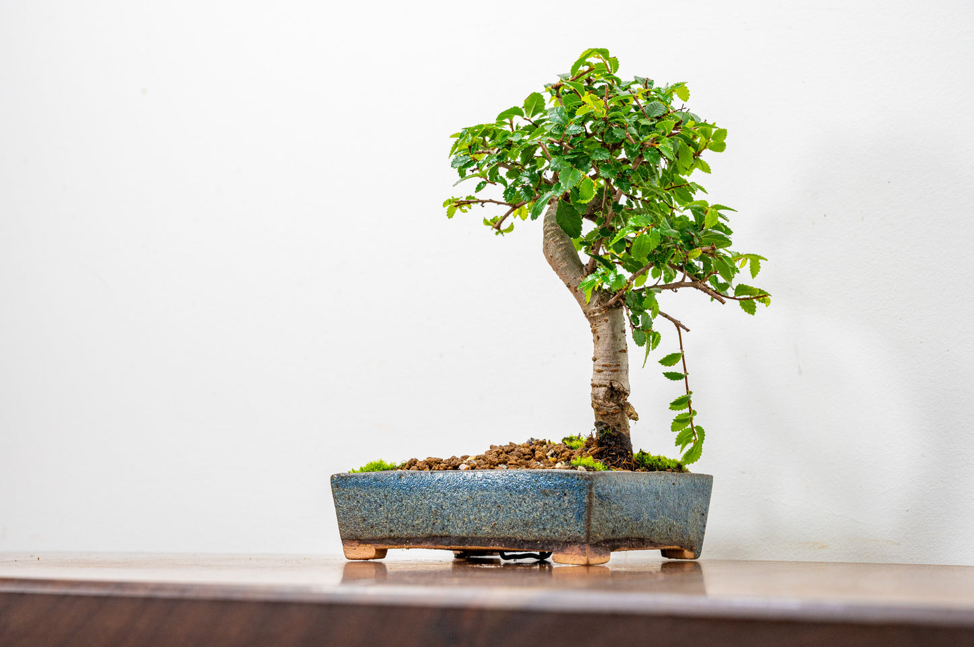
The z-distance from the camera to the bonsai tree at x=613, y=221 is 0.66 meters.
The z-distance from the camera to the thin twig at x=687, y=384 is 0.67 meters.
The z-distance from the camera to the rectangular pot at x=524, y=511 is 0.57 meters.
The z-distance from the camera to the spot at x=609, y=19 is 0.81 meters.
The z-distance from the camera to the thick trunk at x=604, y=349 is 0.64 meters.
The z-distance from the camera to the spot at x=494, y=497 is 0.58 meters.
